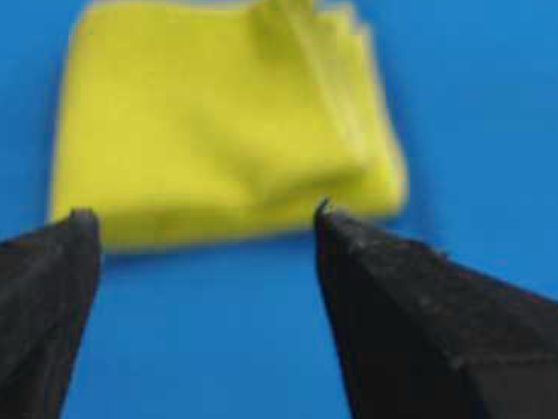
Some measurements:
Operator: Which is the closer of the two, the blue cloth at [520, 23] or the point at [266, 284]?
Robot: The point at [266, 284] sits closer.
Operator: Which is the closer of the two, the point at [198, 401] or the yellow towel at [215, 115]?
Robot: The point at [198, 401] sits closer.
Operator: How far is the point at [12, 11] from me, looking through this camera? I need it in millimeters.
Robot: Around 519 mm.
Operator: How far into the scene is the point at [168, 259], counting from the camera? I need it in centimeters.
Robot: Looks like 41.1 cm.
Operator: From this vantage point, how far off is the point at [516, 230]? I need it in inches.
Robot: About 16.2 in.
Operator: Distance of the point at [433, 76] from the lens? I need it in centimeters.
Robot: Approximately 47.0 cm.
